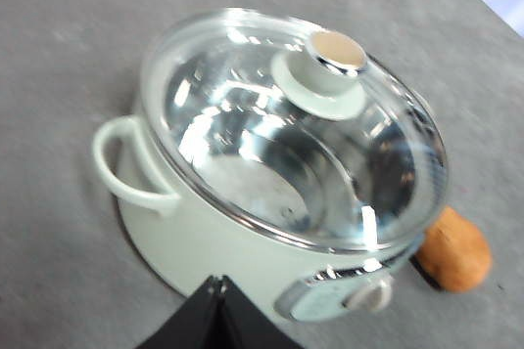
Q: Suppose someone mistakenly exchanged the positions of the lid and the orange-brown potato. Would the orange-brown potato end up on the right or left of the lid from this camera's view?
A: left
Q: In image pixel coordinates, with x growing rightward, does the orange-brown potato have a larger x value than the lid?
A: yes
